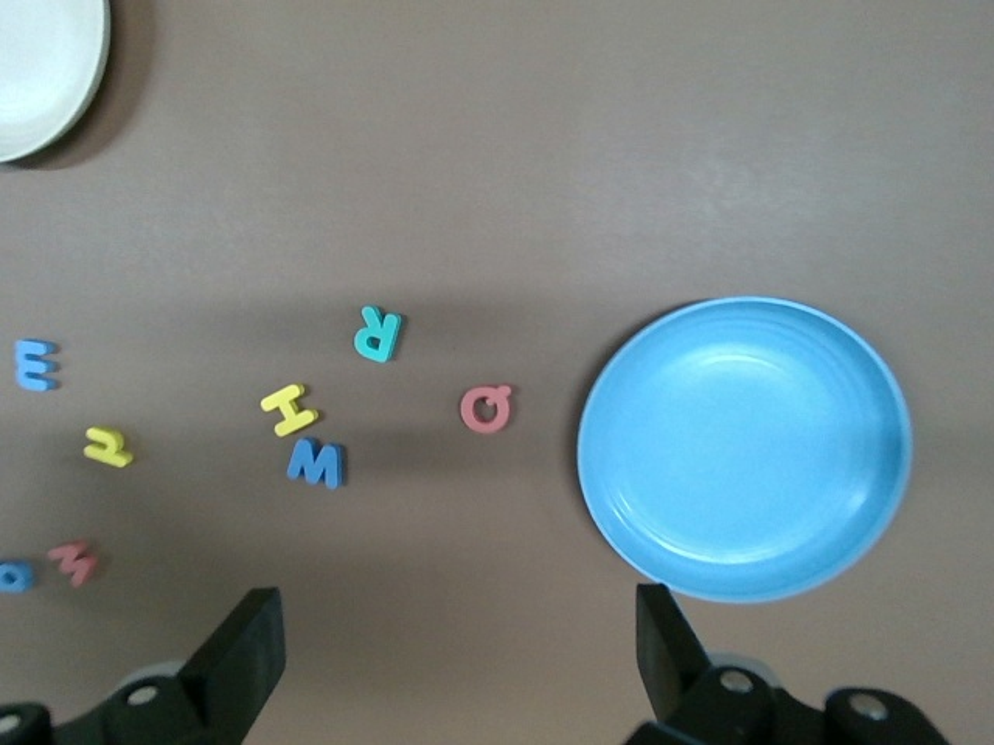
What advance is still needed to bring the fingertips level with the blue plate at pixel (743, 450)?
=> 8.7 in
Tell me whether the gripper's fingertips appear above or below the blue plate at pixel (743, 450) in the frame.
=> below
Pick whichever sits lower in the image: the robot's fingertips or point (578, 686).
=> point (578, 686)
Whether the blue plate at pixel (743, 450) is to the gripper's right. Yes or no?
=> yes
